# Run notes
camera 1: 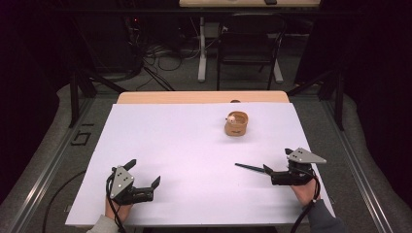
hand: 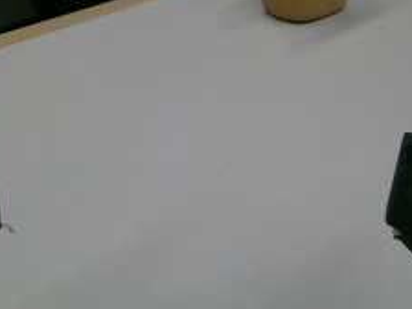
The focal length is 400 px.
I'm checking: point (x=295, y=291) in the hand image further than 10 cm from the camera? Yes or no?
Yes.

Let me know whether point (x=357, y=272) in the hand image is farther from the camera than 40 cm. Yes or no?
No.

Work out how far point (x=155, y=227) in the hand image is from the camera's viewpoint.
Roughly 20.1 cm.

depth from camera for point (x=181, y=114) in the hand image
Roughly 27.8 cm.

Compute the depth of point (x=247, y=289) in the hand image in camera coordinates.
Roughly 17.3 cm.

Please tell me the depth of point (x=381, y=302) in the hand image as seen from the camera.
Roughly 16.8 cm.

